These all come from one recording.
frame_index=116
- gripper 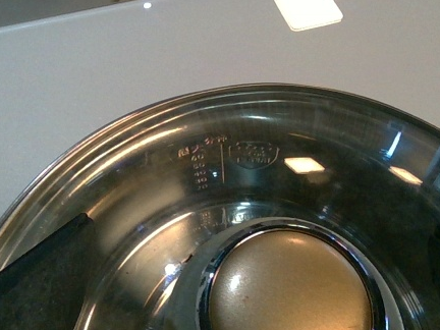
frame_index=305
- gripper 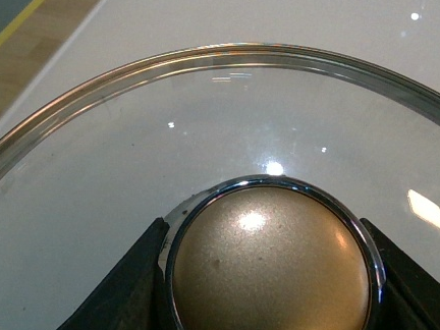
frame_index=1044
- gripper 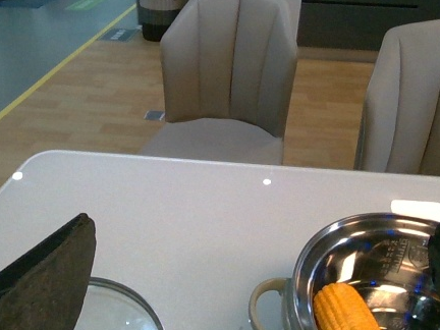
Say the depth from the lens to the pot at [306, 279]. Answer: roughly 37.8 cm
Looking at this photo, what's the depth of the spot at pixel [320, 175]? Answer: roughly 75.4 cm
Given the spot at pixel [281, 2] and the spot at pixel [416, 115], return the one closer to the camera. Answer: the spot at pixel [416, 115]
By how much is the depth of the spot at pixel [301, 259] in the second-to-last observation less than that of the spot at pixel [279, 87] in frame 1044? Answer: 128.6 cm
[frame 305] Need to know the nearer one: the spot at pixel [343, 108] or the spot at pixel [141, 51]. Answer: the spot at pixel [343, 108]
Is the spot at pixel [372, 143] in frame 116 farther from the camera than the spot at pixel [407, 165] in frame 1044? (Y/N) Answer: N
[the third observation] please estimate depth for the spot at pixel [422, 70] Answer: roughly 110.1 cm
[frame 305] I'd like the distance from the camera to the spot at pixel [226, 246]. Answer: roughly 8.2 cm
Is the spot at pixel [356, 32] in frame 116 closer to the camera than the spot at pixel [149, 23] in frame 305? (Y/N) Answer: N
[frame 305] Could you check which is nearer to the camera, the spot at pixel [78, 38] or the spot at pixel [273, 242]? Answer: the spot at pixel [273, 242]
